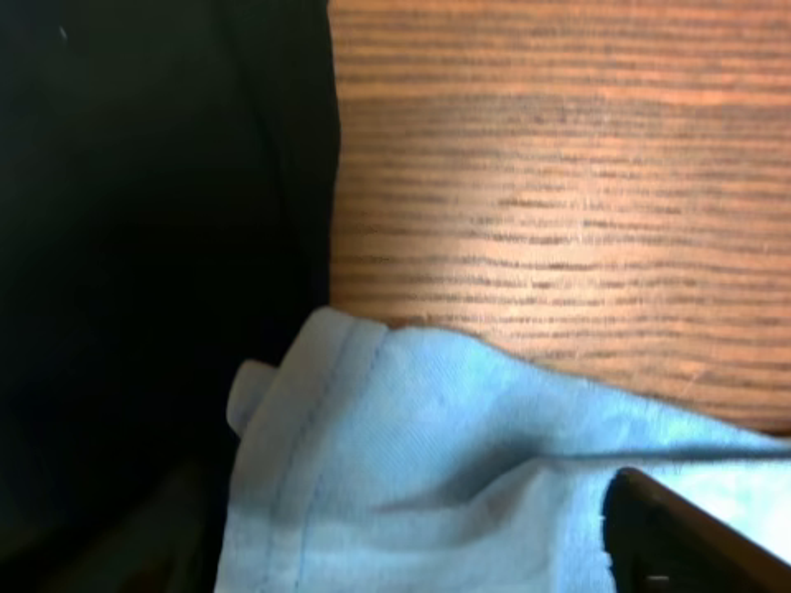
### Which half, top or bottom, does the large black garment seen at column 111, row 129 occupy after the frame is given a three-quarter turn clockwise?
Bottom

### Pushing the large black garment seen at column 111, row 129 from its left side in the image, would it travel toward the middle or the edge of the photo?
The middle

